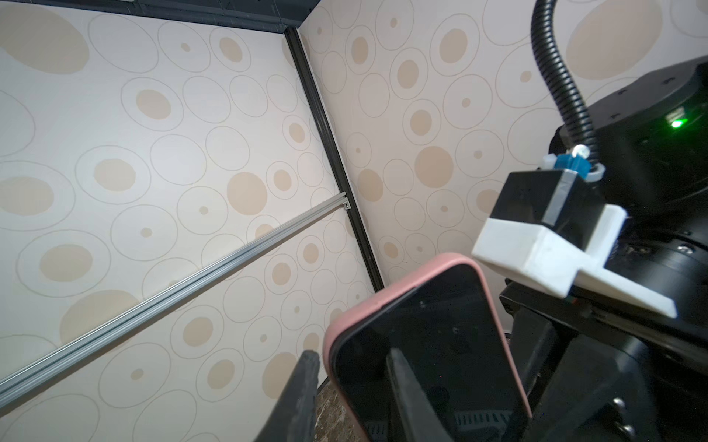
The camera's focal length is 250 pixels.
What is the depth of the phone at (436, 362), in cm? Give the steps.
Real size ~ 7.8 cm
Opposite edges: (340, 396), (504, 338)
Size in pixels = sqrt((504 - 340)**2 + (396 - 338)**2) = 174 px
Distance from the camera = focal length * real size / size in pixels = 250 * 7.8 / 174 = 11.2 cm
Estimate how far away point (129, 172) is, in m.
0.488
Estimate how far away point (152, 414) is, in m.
0.481
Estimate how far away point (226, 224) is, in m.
0.605
